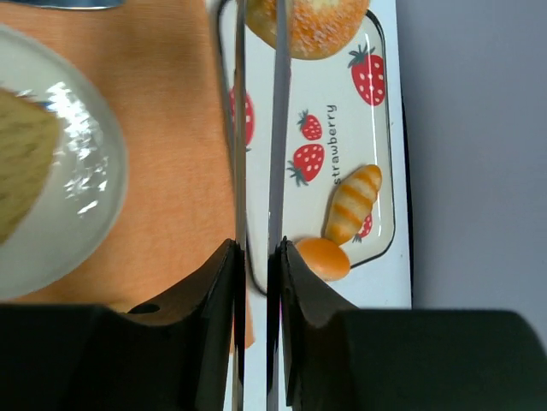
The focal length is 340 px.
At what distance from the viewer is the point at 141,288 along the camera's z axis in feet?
1.07

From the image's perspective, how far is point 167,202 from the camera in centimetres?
33.2

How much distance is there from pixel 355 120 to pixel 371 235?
0.17 meters

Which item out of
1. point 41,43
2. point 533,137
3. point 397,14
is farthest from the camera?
point 397,14

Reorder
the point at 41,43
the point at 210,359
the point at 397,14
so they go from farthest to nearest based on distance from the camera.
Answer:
the point at 397,14 > the point at 41,43 > the point at 210,359

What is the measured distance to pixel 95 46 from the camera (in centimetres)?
28.7

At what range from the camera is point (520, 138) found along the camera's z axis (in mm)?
428

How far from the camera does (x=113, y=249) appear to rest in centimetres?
31.0

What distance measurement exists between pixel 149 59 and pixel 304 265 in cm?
28.2

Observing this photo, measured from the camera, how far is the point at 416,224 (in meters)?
0.59

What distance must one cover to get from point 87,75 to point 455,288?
1.921 ft

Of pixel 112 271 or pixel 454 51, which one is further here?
pixel 454 51

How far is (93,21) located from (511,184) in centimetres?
51.9

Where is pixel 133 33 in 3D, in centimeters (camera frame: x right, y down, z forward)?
(-12.7, -16.0, 30.1)

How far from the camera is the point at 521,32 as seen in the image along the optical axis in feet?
1.33

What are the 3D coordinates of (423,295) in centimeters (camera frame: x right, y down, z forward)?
(27.1, 15.4, 60.2)

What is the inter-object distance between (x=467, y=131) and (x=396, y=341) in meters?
0.54

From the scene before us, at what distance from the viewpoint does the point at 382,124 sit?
50.2 cm

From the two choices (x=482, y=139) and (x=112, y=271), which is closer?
(x=112, y=271)

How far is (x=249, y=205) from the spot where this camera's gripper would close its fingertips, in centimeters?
24.5

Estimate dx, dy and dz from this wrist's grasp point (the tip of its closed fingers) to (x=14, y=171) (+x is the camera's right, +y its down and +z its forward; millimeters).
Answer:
(-182, -45, 92)

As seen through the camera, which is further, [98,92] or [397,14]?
[397,14]

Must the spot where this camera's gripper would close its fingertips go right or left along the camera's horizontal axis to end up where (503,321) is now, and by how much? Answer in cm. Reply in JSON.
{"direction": "right", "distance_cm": 3.0}

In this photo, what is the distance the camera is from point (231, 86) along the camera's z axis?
359mm

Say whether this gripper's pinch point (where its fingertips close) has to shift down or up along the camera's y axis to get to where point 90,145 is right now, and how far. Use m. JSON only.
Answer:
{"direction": "up", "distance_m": 0.073}

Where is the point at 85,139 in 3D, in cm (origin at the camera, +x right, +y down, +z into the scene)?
(-16.1, -6.1, 28.4)

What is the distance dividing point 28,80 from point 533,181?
55.5cm
